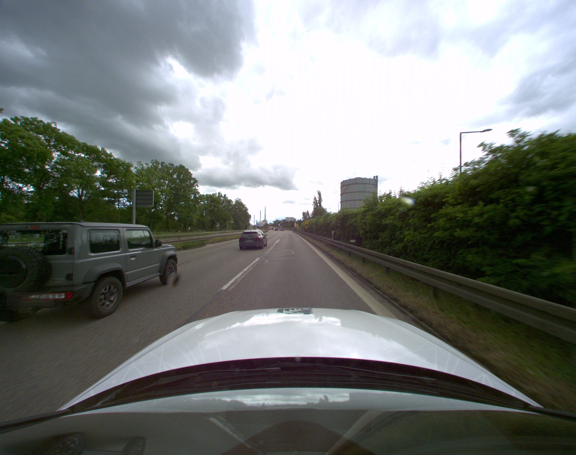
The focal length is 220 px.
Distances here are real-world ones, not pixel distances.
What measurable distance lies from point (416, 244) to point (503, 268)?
5.88ft

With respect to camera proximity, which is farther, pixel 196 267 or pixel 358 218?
pixel 358 218

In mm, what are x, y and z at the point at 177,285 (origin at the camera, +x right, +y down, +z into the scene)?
(-3151, 1591, 5905)

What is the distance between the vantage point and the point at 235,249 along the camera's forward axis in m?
16.3

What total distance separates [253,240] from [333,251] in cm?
565

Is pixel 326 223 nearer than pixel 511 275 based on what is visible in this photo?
No

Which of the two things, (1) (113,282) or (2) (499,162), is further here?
(1) (113,282)

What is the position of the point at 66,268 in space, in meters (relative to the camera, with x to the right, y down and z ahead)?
(-3.36, 0.61, 3.21)

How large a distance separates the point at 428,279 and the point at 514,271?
3.70ft

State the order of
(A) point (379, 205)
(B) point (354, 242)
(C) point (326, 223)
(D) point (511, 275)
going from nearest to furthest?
(D) point (511, 275)
(A) point (379, 205)
(B) point (354, 242)
(C) point (326, 223)

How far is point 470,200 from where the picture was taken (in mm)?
3999

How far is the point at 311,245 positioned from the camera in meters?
18.9

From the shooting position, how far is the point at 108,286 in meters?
3.97

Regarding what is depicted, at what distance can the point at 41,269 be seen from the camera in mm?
2870

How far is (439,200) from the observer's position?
457cm

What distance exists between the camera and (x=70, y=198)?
30.9 m

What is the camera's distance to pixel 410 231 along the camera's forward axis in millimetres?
5837

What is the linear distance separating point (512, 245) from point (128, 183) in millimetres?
43588

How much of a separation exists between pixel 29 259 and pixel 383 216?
8.36 metres

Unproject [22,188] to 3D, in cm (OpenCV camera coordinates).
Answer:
(-2988, -410, 2392)

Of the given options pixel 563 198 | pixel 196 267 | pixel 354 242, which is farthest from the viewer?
pixel 354 242

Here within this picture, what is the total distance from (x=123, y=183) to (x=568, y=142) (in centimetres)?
4928

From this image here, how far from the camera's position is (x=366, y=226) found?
844 cm
